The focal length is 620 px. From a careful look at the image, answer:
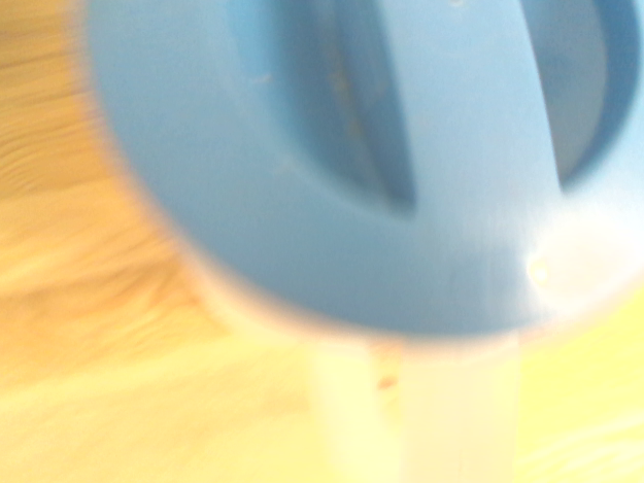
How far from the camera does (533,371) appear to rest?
375 mm

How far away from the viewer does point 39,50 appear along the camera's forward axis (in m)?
0.343

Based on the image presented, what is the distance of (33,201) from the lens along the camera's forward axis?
33.2 cm

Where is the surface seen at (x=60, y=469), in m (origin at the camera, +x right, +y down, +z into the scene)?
(-0.132, 0.115, 0.319)

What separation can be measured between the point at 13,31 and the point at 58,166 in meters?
0.079

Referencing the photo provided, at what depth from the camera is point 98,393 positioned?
326 mm

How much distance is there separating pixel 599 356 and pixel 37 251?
328 millimetres

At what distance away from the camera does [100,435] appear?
0.324 meters

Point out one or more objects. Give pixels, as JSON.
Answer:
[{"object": "blurred blue lid", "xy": [331, 149]}]

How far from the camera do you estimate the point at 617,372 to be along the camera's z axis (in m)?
0.385

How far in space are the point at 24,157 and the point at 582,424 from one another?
0.350m

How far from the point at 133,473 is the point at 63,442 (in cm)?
3.9

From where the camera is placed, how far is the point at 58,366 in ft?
1.063

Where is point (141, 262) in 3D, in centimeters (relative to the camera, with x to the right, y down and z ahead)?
(-9.7, 1.1, 33.9)

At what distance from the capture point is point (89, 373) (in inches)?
12.85
